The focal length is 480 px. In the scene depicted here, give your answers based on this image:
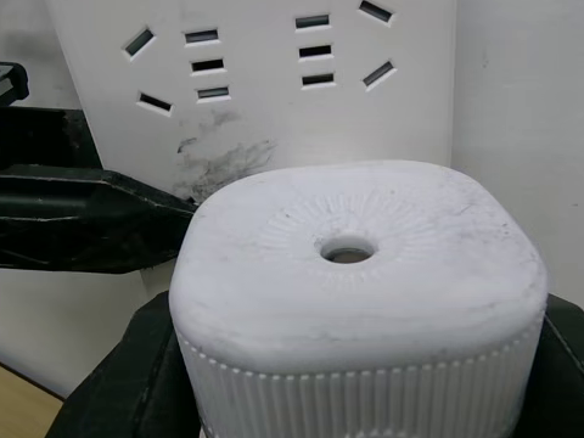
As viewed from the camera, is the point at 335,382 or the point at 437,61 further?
the point at 437,61

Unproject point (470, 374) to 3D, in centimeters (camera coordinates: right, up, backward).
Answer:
(2.3, -2.0, -6.0)

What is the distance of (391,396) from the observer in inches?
2.39

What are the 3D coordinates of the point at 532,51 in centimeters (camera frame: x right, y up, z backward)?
(6.5, 4.5, -12.7)

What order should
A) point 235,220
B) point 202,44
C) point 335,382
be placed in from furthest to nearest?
point 202,44 → point 235,220 → point 335,382

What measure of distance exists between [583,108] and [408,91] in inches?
2.42

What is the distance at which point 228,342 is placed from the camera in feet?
0.199

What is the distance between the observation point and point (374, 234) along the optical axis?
0.252 feet

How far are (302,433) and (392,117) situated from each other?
74 mm

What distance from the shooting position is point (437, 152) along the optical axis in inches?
4.60

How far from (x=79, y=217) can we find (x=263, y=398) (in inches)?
3.08

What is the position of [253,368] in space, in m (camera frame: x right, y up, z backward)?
(-0.005, -0.019, -0.060)

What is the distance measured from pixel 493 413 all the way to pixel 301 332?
0.102 ft

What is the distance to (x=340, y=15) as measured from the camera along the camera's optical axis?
99mm

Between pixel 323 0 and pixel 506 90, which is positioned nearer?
pixel 323 0

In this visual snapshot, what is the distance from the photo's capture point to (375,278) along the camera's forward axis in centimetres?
6.6

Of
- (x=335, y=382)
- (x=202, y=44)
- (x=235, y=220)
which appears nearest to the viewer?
(x=335, y=382)

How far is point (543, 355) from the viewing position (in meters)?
0.071

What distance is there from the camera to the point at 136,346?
0.237 feet

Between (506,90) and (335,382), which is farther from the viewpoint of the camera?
(506,90)

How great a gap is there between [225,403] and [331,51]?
7.5cm

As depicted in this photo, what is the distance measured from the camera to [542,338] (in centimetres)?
7.2
